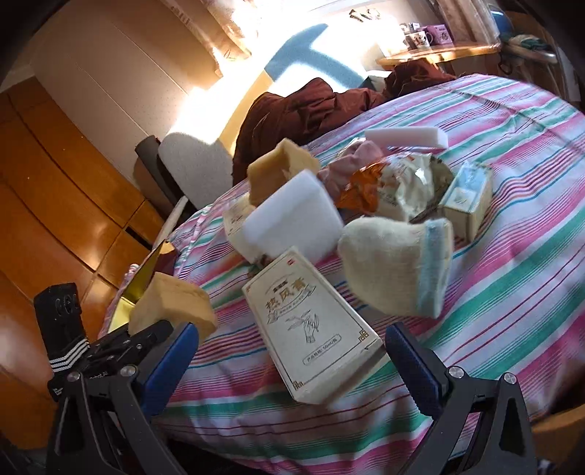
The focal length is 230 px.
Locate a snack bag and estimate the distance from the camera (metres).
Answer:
(395,183), 0.155 metres

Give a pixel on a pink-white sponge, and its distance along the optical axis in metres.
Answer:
[406,137], 0.201 metres

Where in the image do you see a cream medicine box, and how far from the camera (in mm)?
(311, 329), 115 mm

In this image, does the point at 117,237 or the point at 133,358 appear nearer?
the point at 133,358

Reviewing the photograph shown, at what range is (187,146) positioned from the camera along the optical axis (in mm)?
959

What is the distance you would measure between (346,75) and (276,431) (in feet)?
3.591

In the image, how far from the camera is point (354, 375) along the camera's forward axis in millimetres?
103

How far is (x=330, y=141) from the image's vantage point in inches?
15.19

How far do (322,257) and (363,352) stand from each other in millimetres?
128

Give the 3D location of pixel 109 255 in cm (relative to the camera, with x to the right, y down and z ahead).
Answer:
(-107.2, -0.6, 100.4)

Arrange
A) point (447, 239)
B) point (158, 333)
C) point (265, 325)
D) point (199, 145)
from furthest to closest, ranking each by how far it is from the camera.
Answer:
1. point (199, 145)
2. point (158, 333)
3. point (265, 325)
4. point (447, 239)

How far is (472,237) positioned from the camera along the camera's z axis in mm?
127

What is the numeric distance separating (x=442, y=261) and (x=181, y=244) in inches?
21.32

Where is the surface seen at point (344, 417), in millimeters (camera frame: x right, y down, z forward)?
(33, 101, 112)

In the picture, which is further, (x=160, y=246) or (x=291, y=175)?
(x=160, y=246)

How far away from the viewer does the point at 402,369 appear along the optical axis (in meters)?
0.085

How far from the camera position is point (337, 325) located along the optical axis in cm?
10.9

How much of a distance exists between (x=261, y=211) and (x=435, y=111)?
0.348 meters

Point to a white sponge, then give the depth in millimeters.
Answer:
(293, 219), 185 millimeters

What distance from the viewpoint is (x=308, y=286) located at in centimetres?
13.5

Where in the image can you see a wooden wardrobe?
(55, 183)

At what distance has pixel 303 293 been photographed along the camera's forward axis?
0.134 meters

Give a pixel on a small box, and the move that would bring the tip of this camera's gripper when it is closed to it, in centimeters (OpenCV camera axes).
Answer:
(468, 197), offset (12.8, -8.0, -0.7)
